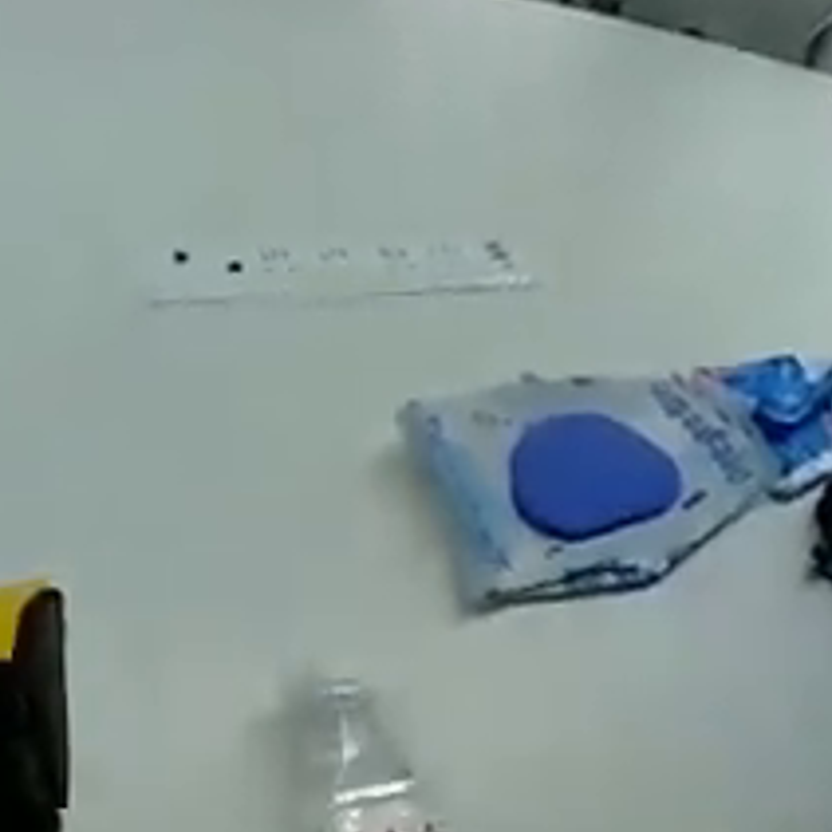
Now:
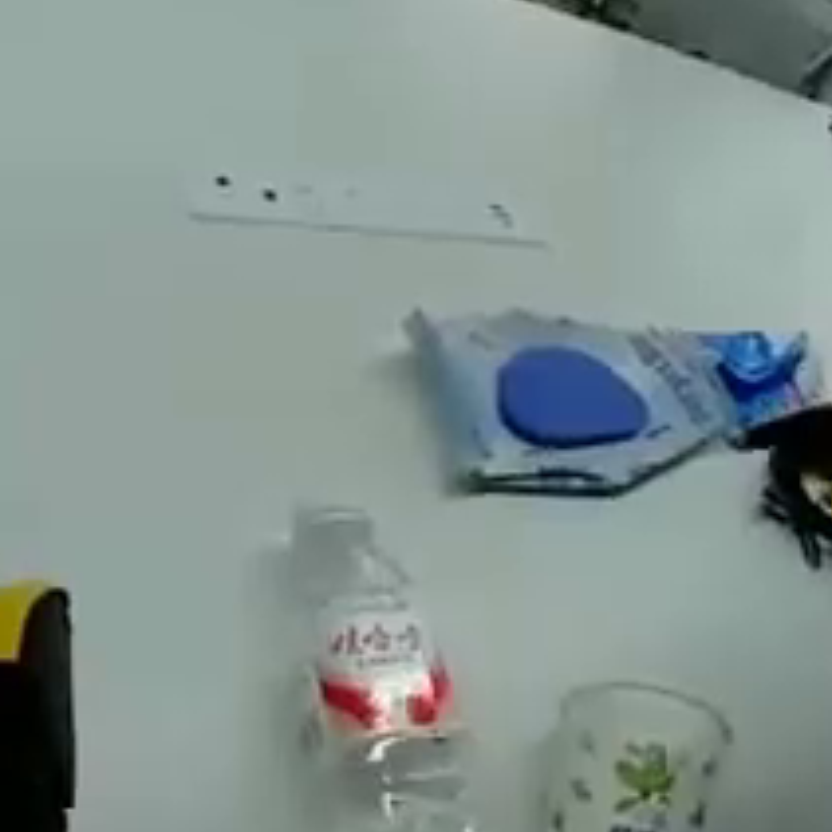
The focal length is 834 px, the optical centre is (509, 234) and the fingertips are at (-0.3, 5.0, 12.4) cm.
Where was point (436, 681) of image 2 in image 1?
out of view
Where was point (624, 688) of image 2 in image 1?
out of view
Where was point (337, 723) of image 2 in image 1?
out of view
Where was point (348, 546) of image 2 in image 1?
[354, 722]
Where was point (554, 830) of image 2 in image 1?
out of view
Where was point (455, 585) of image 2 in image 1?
[478, 730]
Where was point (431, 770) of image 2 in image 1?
out of view
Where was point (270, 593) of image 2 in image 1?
[272, 765]
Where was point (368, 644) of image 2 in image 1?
out of view
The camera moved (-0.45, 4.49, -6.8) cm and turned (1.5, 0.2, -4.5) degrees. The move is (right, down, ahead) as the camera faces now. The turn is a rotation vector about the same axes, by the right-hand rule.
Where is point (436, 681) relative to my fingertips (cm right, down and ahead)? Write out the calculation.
Match in image 1: out of view, so can't triangulate
Estimated depth ≈ 25.9 cm
Right of the camera ≈ -2.5 cm
Down from the camera ≈ 15.5 cm
Offset = (right, down, depth) − fingertips = (-2.5, 15.5, 25.9) − (-0.3, 5.0, 12.4) = (-2.2, 10.5, 13.5) cm
Between the fingers? no
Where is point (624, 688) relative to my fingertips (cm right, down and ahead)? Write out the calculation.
Match in image 1: out of view, so can't triangulate
Estimated depth ≈ 28.3 cm
Right of the camera ≈ 4.4 cm
Down from the camera ≈ 17.4 cm
Offset = (right, down, depth) − fingertips = (4.4, 17.4, 28.3) − (-0.3, 5.0, 12.4) = (4.7, 12.4, 15.9) cm
Between the fingers? no
